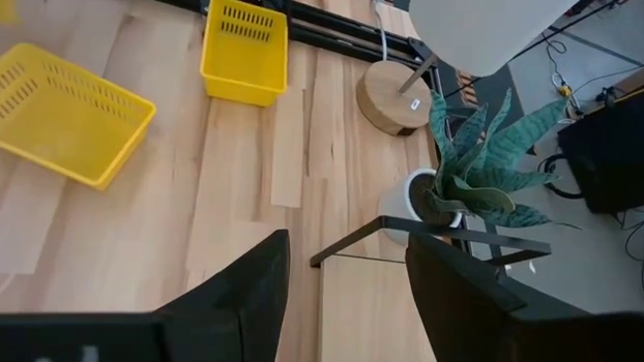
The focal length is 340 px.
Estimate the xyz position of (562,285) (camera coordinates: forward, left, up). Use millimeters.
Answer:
(1789, -1298, -567)

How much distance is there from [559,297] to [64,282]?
2.134 m

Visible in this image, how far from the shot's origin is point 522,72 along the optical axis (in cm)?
255.3

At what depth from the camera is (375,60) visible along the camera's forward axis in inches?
24.85

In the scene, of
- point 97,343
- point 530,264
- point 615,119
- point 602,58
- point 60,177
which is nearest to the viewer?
point 97,343

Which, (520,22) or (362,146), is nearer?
(520,22)

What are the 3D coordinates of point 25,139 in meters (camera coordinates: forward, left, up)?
(0.370, 0.330, 0.047)

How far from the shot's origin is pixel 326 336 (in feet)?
1.191

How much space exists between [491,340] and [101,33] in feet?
1.865

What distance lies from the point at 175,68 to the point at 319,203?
0.922 ft

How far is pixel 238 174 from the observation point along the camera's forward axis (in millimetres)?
448

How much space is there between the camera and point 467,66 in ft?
1.405

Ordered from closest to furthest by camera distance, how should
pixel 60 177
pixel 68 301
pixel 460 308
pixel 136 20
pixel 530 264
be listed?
1. pixel 460 308
2. pixel 68 301
3. pixel 60 177
4. pixel 136 20
5. pixel 530 264

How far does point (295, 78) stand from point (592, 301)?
7.086 ft

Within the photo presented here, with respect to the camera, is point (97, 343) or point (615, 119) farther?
point (615, 119)

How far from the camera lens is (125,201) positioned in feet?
1.258

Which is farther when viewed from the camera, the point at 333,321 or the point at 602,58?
the point at 602,58

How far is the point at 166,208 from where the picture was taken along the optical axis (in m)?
0.397

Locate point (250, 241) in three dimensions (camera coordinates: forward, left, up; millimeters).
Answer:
(417, 89, -75)

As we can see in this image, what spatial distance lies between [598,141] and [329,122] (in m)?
2.349

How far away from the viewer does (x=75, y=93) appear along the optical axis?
0.395 metres

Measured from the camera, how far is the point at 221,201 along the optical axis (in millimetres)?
425

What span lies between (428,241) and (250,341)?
0.057 metres
